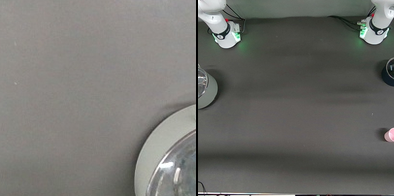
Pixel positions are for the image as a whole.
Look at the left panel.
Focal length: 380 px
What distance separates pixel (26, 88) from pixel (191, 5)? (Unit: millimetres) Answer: roughly 286 millimetres
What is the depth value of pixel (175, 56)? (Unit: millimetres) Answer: roughly 583 millimetres
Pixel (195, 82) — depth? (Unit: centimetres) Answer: roughly 58.9 centimetres
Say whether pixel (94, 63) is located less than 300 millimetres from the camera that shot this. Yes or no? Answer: no
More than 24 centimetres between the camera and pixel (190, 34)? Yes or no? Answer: yes
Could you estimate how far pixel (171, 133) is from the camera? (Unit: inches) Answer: roughly 20.2 inches
